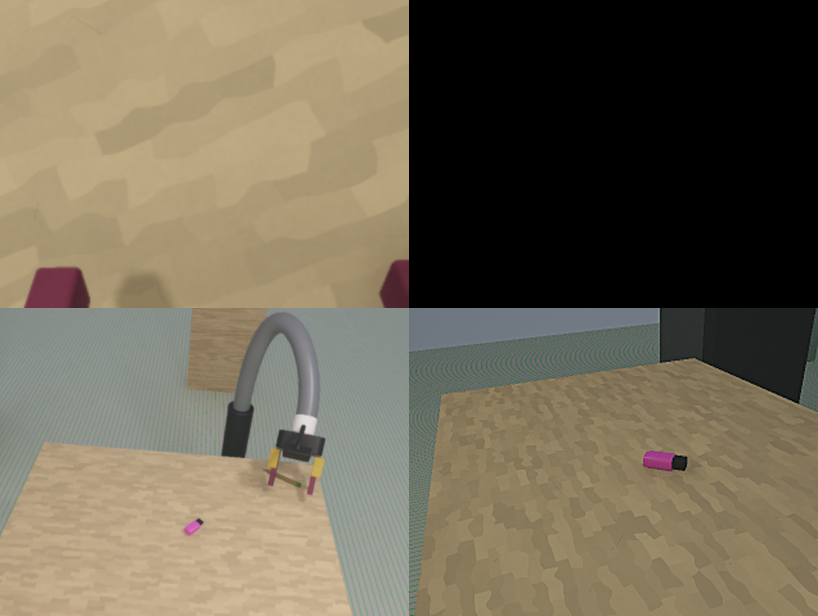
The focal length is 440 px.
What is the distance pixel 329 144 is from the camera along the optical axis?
0.168 metres

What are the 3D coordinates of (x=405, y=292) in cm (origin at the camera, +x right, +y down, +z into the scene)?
(5.7, 3.9, 12.4)

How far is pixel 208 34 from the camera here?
0.575 feet

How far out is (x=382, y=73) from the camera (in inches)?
6.60

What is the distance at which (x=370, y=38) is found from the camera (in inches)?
6.65

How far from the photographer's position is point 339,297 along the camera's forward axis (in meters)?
0.164

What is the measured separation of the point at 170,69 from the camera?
17.6cm

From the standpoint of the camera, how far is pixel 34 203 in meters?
0.178

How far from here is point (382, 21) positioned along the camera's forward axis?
16.9 centimetres

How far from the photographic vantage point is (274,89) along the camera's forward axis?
0.562 ft
